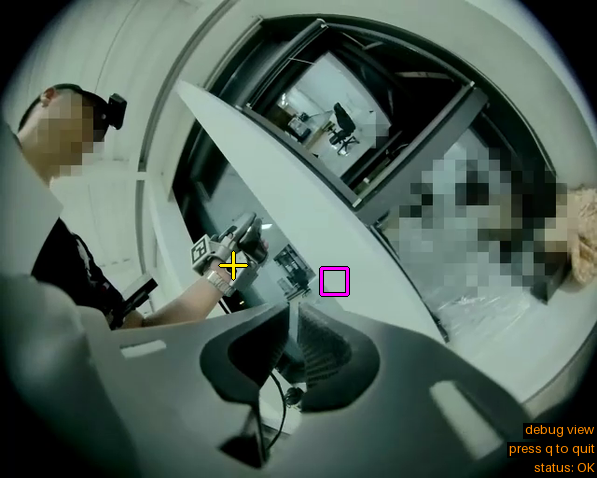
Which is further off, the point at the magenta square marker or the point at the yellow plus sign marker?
point at the yellow plus sign marker
